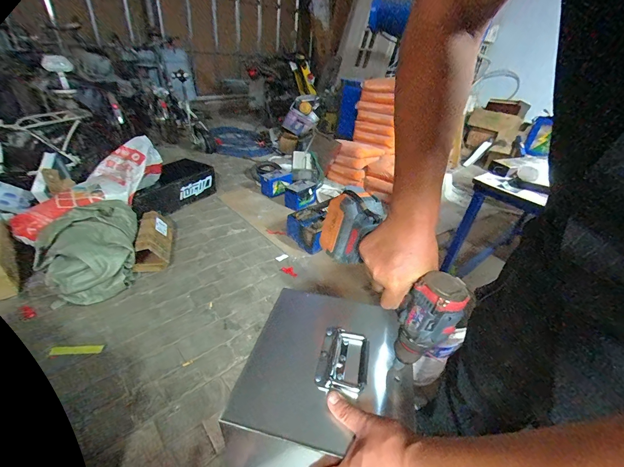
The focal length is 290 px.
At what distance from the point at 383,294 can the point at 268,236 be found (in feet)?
5.063

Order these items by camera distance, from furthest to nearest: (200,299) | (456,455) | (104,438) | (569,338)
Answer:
1. (200,299)
2. (104,438)
3. (569,338)
4. (456,455)

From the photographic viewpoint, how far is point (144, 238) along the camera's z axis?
150.7 centimetres

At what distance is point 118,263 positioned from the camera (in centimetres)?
137.3

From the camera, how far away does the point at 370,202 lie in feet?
1.518

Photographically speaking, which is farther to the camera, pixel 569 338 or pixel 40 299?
pixel 40 299

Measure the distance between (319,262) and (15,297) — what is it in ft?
4.768

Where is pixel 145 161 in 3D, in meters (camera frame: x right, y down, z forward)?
(-1.105, -0.480, 1.896)

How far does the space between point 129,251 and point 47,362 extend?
543mm

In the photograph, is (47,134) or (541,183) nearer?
(541,183)

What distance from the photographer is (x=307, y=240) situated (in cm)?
180.8

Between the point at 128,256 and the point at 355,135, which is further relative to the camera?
the point at 355,135

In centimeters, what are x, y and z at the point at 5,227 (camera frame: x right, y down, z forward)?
(-165.5, -3.1, 154.5)

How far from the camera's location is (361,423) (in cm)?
34.4

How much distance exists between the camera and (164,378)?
1062 mm

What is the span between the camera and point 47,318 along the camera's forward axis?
123.2 centimetres

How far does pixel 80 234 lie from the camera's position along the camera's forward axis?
4.617 feet

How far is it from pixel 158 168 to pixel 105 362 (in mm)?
1320

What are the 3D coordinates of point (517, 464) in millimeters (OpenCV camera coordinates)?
(145, 163, 202)

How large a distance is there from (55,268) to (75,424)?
0.692 meters

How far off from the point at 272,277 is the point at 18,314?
1115 mm

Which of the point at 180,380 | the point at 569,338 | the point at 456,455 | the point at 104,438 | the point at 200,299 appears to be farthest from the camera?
the point at 200,299

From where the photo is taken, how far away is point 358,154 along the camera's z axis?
2510 millimetres
